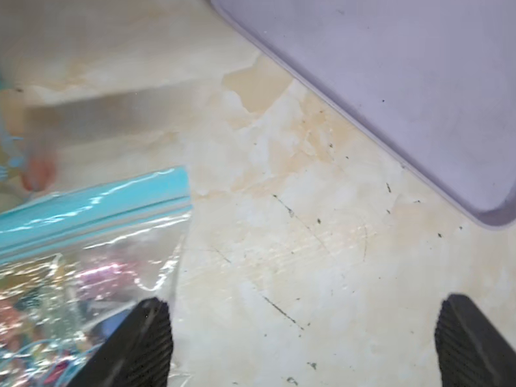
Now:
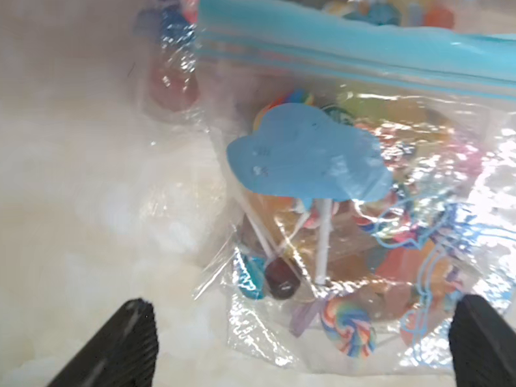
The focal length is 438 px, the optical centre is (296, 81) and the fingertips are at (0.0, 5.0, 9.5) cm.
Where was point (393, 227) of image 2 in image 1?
[6, 386]
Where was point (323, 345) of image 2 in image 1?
out of view
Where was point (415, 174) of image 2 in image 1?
[43, 317]
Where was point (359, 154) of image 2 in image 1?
out of view
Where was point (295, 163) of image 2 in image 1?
out of view
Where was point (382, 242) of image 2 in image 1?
out of view
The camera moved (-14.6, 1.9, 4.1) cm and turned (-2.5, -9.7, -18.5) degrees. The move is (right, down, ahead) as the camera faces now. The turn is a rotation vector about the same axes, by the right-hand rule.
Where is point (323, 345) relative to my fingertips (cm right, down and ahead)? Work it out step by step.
In image 1: out of view, so can't triangulate
Depth ≈ 18.2 cm
Right of the camera ≈ 1.1 cm
Down from the camera ≈ 10.3 cm
Offset = (right, down, depth) - fingertips = (1.1, 10.3, 18.2) - (0.0, 5.0, 9.5) = (1.1, 5.3, 8.7) cm
If I closed now, would that point be between the fingertips? no
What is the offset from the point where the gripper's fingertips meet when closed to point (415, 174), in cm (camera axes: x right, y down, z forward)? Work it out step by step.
In image 1: (43, 317)
Lens distortion: small
With the camera's turn undone = (43, 317) rotated by (2.5, 9.7, 18.5) degrees = (86, 203)
Disparity in x = 86 - 415 = -329 px
Pixels from centre = 86 - 296 = -210 px
Depth = (focal length × move right - pixels from centre × move ahead) / disparity = (438 × (-14.6) - (-210) × 4.1) / (-329) = (-6394.8 - (-861)) / (-329) = -5533.8 / (-329) = 16.8 cm
Right of the camera ≈ 4.6 cm
Down from the camera ≈ 3.3 cm
Offset = (right, down, depth) - fingertips = (4.6, 3.3, 16.8) - (0.0, 5.0, 9.5) = (4.6, -1.7, 7.3) cm
If I closed now, would that point be between the fingertips? no
